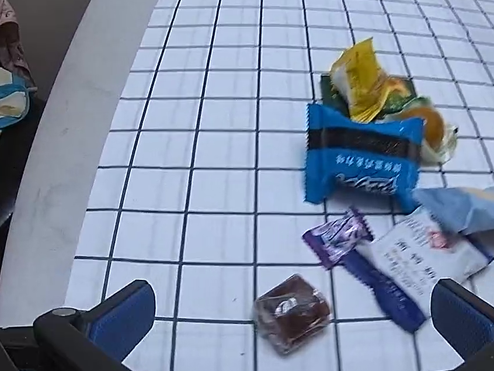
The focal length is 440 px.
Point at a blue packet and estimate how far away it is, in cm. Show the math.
Position in the image: (374, 158)
Edge pixels: (306, 152), (418, 164)
Size in pixels = sqrt((418 - 306)^2 + (164 - 152)^2) = 113 px
Real size ≈ 7.8 cm
Distance from the camera = focal length * real size / size in pixels = 440 * 7.8 / 113 = 30.4 cm
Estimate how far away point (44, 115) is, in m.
0.338
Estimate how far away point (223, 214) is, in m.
0.290
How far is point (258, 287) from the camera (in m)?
0.259
